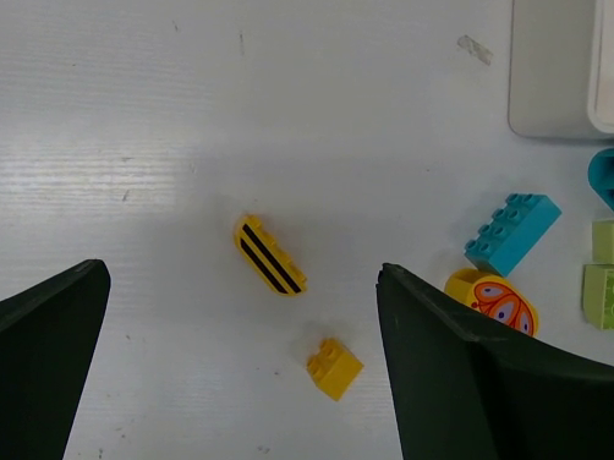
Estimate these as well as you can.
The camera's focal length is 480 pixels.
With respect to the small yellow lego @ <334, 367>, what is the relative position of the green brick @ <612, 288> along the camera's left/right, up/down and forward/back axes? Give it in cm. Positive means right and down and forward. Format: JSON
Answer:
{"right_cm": 21.7, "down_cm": -4.9, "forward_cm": 3.4}
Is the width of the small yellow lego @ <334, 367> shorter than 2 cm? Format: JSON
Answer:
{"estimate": false}
